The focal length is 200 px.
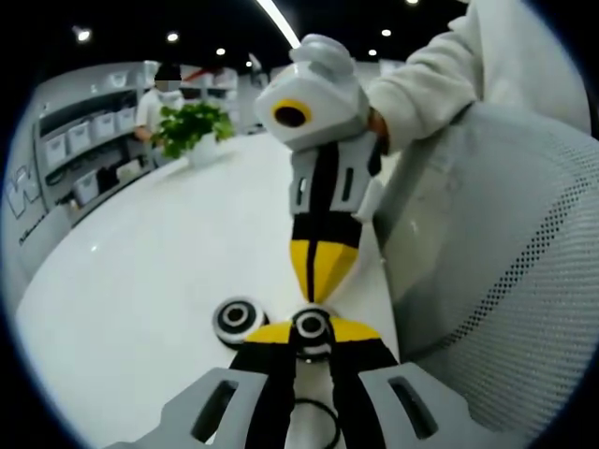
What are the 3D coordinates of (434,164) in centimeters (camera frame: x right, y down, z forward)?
(14.5, -7.5, 18.3)

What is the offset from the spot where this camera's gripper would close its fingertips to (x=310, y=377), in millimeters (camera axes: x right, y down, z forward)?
(-1, 40, -9)

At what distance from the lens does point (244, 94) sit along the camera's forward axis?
3.784 meters

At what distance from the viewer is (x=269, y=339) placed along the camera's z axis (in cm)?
8.6

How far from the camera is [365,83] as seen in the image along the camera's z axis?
3.834 metres

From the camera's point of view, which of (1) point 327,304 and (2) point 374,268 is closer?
(1) point 327,304

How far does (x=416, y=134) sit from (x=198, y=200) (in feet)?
1.357

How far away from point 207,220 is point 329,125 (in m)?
0.261

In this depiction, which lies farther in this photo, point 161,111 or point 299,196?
point 161,111

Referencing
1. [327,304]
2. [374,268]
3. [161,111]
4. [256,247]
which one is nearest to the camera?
[327,304]

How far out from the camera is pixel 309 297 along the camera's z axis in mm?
144

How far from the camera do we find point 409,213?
0.689 feet

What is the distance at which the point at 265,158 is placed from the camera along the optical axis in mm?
651

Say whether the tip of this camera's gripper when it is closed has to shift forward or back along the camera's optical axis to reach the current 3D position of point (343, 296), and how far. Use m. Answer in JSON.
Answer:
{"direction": "forward", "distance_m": 0.050}

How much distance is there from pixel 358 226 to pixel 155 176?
3.581ft

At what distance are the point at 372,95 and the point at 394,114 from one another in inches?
1.38

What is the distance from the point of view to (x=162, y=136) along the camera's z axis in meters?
0.578

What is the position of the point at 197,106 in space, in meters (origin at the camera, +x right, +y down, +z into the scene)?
(-0.436, -0.496, 0.596)

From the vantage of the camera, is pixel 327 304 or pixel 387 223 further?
pixel 387 223

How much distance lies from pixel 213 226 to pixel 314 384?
0.847ft

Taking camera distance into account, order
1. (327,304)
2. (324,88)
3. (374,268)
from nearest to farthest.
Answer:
1. (324,88)
2. (327,304)
3. (374,268)

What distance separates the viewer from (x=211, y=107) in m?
0.619

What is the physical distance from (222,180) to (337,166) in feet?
1.384

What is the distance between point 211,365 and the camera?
4.41 inches

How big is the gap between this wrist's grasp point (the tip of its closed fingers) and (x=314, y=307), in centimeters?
2.1

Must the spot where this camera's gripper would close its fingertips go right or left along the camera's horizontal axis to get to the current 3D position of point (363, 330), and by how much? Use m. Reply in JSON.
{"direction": "right", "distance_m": 0.025}

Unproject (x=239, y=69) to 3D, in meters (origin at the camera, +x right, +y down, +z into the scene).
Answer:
(-1.658, -3.922, 3.487)
